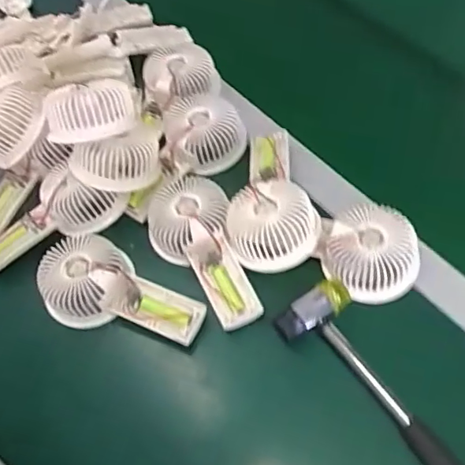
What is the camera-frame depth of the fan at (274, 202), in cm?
51.8
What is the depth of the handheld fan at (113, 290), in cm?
49.9
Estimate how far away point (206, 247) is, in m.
0.49
